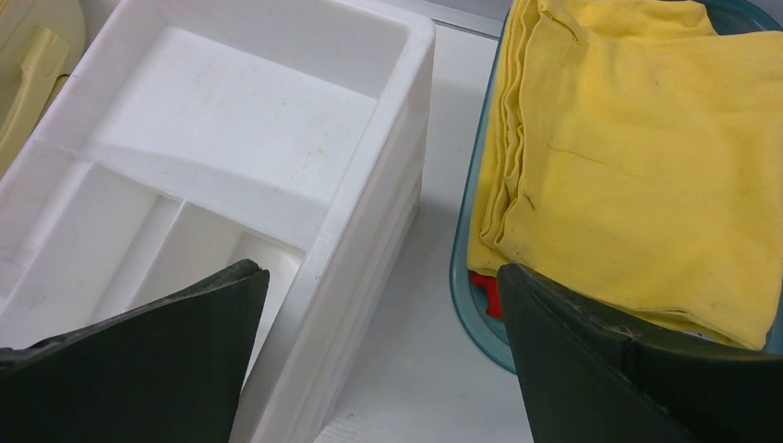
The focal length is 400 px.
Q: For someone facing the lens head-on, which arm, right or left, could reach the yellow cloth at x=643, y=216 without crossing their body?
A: left
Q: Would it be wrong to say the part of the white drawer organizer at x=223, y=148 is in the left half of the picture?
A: no
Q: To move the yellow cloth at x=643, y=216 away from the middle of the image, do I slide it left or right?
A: right
